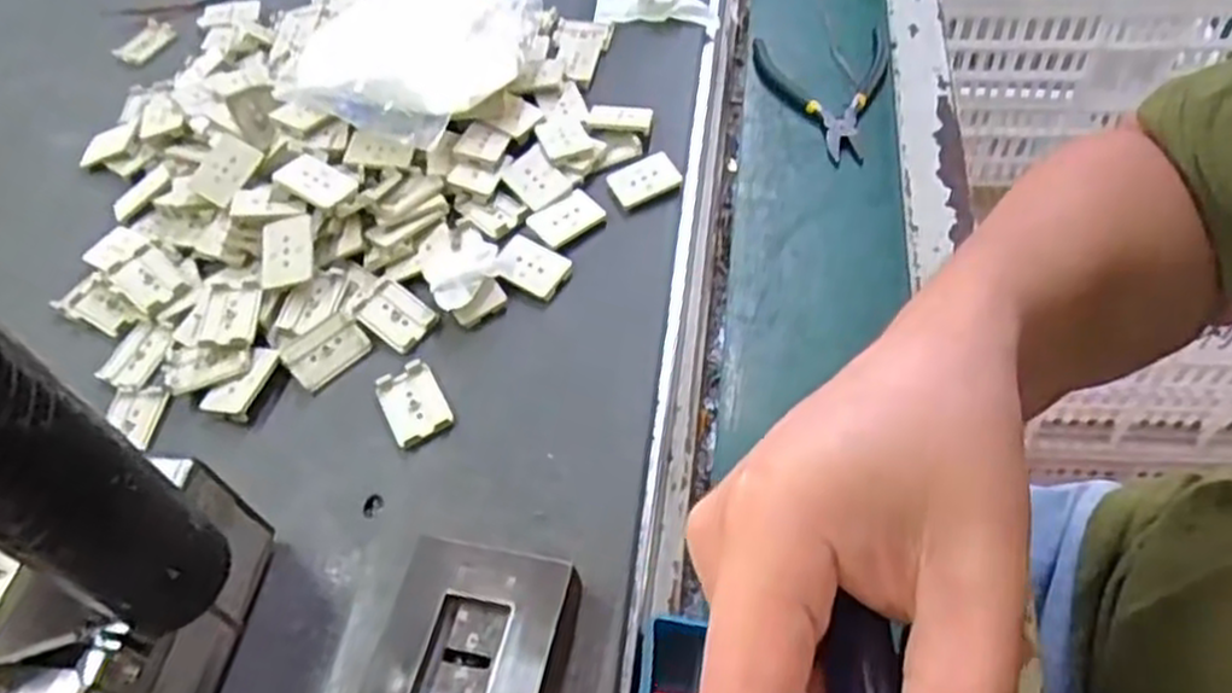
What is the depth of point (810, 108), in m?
0.584
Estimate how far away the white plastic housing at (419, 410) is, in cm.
42.4
